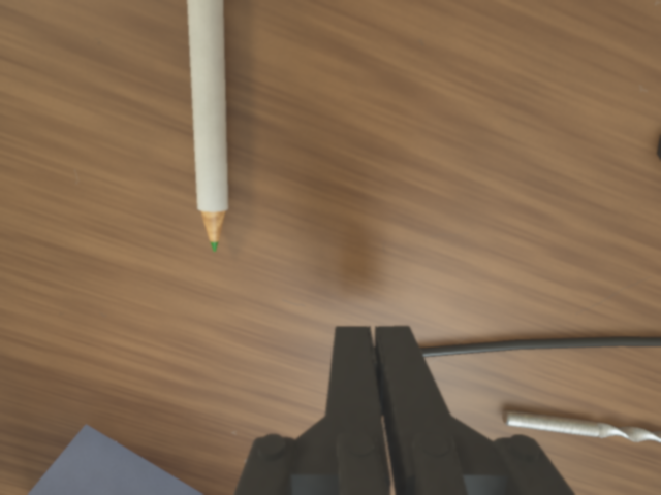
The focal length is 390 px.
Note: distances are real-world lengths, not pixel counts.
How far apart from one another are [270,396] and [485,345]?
0.260 ft

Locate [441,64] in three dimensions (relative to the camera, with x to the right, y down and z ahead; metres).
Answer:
(0.031, -0.051, 0.110)

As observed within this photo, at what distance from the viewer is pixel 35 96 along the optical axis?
114mm

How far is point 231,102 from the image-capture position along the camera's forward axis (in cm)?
11.3

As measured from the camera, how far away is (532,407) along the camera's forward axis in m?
0.145

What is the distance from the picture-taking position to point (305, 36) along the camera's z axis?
0.108 metres

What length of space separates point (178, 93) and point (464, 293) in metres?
0.109

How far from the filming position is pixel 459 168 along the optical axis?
0.118 meters

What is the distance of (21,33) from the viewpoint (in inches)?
4.28

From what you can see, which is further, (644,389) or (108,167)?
(644,389)

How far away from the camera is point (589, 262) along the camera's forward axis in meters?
0.127

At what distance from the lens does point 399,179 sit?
4.71 inches

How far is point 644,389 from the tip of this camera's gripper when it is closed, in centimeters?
10.8

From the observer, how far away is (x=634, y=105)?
112 millimetres

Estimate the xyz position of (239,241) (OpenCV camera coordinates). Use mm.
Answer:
(-30, -2, 127)

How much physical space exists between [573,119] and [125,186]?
0.445 ft

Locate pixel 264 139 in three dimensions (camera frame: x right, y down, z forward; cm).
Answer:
(-2.0, -3.2, 11.7)

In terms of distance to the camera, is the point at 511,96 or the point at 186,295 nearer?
the point at 511,96

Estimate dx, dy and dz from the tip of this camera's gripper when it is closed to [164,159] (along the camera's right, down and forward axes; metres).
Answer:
(-0.062, -0.057, 0.006)

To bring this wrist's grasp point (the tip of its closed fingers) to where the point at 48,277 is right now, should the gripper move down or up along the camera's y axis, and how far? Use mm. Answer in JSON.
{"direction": "up", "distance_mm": 20}

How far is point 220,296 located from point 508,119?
0.106m

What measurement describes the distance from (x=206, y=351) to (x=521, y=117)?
12.7 centimetres

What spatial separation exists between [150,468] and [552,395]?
15.6 cm

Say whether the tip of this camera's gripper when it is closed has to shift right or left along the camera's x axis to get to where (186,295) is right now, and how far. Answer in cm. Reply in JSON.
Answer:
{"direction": "left", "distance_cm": 6.1}
